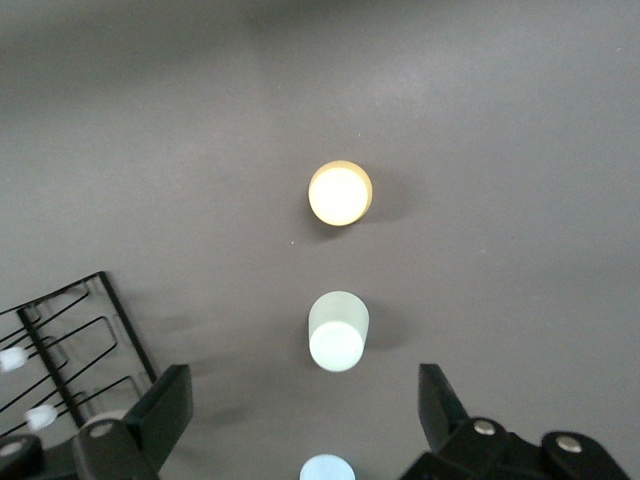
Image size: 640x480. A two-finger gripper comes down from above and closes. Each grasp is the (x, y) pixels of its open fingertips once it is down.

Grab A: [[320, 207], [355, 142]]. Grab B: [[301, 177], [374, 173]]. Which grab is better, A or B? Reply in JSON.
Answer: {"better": "B", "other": "finger_hits_object"}

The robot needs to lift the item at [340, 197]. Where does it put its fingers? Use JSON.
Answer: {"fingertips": [[307, 175], [371, 216]]}

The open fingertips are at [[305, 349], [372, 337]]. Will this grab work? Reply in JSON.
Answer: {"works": true}

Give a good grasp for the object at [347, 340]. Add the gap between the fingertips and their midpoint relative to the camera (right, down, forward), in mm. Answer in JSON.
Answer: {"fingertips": [[301, 330], [373, 335]], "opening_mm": 79, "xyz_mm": [16, 102, 430]}

